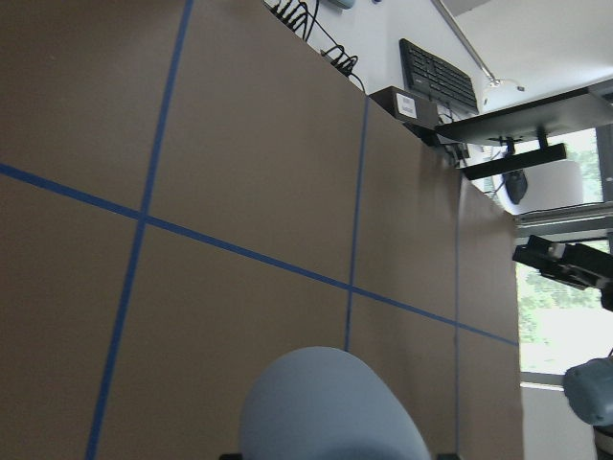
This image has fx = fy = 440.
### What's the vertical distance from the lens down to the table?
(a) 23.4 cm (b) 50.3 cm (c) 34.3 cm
b

